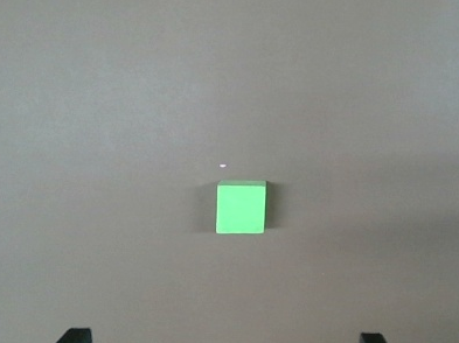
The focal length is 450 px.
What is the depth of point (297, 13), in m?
0.586
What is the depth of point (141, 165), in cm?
61.2
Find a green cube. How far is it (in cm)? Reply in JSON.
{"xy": [242, 200], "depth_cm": 56.0}
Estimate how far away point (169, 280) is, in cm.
62.9
